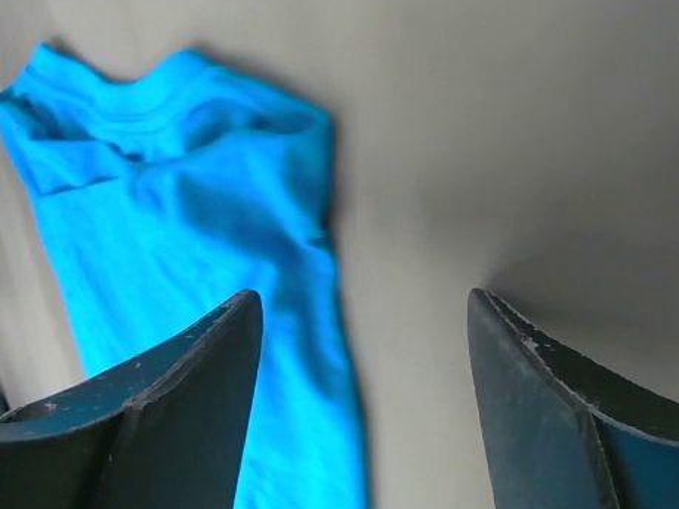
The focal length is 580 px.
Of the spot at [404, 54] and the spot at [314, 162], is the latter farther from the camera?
Yes.
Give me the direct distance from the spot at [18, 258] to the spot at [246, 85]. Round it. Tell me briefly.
approx 0.34 m
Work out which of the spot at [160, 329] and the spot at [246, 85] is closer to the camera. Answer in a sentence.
The spot at [246, 85] is closer.
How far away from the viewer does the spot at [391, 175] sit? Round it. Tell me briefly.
0.16 m, roughly.
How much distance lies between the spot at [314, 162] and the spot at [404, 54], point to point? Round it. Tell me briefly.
About 0.04 m apart.
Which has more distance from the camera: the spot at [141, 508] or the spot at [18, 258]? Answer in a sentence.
It's the spot at [18, 258].
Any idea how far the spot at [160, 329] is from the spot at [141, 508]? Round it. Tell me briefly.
About 0.21 m.
